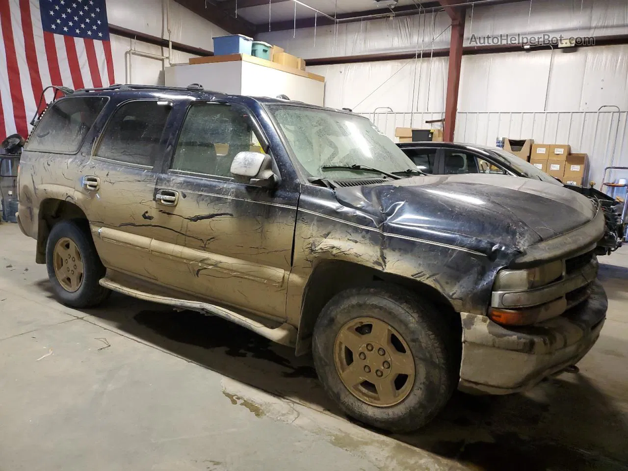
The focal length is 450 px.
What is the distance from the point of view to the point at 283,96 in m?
3.92

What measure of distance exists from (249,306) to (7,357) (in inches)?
71.4

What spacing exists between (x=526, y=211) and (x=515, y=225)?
246 millimetres

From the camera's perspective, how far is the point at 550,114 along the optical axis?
10.5 meters

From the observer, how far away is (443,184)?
9.00 ft

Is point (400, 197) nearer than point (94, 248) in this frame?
Yes

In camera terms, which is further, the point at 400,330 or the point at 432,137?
the point at 432,137

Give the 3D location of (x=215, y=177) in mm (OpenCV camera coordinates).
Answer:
(-656, -386, 3002)

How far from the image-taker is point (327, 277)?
271 cm

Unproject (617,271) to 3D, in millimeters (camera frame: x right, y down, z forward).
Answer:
(4701, 550, 7000)

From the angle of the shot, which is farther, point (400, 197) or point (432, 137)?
point (432, 137)

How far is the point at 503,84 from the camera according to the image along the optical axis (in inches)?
430

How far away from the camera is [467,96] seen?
448 inches

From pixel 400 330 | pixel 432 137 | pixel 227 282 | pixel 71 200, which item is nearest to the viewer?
pixel 400 330

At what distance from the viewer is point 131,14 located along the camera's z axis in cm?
1090

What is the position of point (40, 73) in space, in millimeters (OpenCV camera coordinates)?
(-5591, -3314, 9250)

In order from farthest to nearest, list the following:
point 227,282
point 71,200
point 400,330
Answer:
1. point 71,200
2. point 227,282
3. point 400,330

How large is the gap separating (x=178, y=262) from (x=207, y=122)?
1004 millimetres

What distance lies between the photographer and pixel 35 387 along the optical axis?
9.28 ft

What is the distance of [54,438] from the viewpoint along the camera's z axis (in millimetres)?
2355

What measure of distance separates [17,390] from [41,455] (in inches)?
29.8

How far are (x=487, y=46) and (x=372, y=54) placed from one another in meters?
3.04

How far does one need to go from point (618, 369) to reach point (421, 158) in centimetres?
394
